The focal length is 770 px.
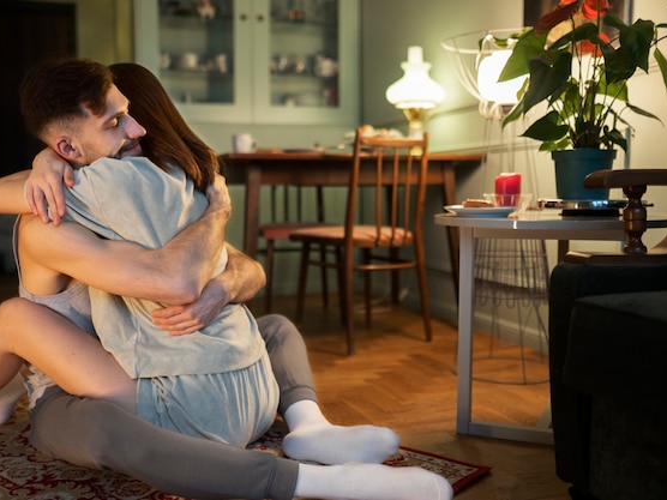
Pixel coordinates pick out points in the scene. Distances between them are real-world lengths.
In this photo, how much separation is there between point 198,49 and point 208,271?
325 centimetres

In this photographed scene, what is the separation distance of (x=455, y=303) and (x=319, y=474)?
95.8 inches

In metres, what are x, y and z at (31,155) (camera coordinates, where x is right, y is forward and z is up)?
(-2.79, 7.05, 0.88)

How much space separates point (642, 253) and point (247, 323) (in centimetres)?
78

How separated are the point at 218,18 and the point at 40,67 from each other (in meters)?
3.20

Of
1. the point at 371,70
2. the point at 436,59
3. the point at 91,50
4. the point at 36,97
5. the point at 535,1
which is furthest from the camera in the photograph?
the point at 91,50

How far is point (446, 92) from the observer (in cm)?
372

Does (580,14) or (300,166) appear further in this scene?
(300,166)

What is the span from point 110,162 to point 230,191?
3198 millimetres

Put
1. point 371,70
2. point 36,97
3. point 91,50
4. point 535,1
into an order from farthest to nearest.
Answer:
point 91,50 > point 371,70 > point 535,1 > point 36,97

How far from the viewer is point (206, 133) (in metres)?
4.39

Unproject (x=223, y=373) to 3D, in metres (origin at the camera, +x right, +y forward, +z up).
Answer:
(-0.21, 1.46, -0.24)

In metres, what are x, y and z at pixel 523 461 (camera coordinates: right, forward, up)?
(0.44, 1.78, -0.49)

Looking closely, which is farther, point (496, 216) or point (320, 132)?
point (320, 132)

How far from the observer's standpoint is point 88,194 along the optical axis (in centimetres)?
134

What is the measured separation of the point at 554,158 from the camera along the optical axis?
198 cm

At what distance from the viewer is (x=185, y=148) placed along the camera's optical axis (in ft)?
4.89

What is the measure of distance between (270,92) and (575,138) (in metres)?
2.81

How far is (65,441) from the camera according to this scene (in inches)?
52.2

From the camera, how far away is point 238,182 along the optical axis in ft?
10.1

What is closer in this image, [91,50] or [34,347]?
[34,347]

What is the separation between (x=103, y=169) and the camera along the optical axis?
4.35 ft

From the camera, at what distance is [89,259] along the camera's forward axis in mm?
1338
